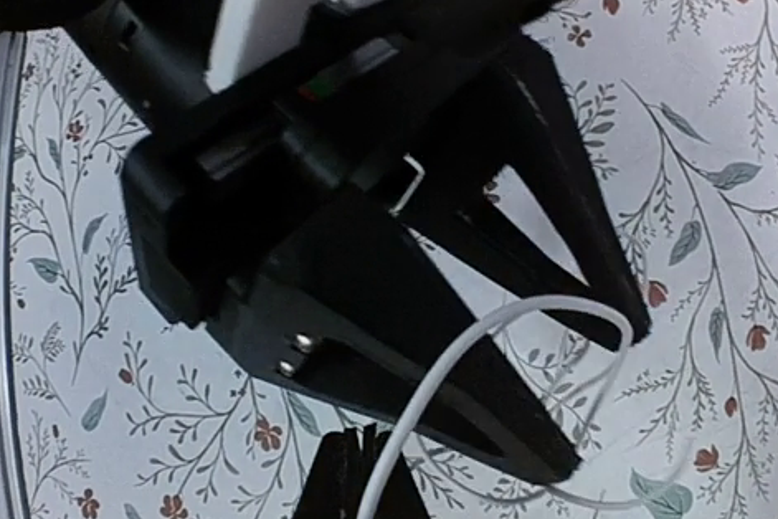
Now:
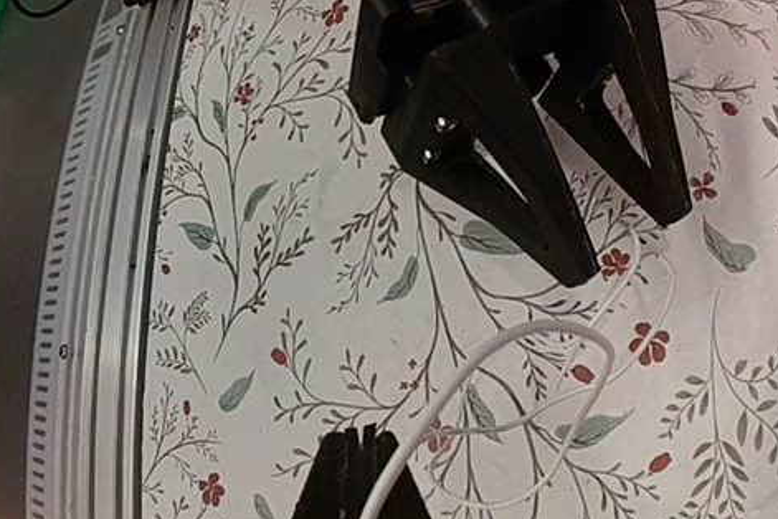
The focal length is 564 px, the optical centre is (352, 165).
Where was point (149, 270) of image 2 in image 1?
[7, 306]
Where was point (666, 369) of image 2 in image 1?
hidden
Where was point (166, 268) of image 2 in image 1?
[21, 303]
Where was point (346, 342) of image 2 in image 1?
[180, 358]
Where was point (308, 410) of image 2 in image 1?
[156, 423]
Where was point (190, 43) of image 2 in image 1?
[26, 82]
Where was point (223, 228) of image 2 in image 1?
[66, 261]
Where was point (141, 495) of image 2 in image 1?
[30, 517]
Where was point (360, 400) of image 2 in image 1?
[199, 410]
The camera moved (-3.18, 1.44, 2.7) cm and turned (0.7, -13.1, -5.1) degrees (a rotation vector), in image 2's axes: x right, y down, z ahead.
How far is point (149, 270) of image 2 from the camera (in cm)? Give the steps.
In image 1: (7, 306)
Lens distortion: too large to triangulate
Estimated depth ≈ 34.0 cm
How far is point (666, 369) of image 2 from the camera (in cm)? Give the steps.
In image 1: hidden, so can't triangulate
Estimated depth ≈ 18.6 cm
